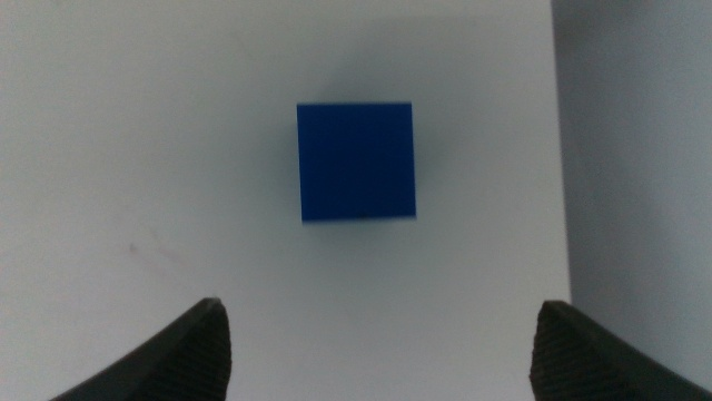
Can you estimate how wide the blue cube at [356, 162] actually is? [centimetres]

Something like 5.1cm.

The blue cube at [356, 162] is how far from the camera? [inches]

Roughly 8.7in from the viewpoint.

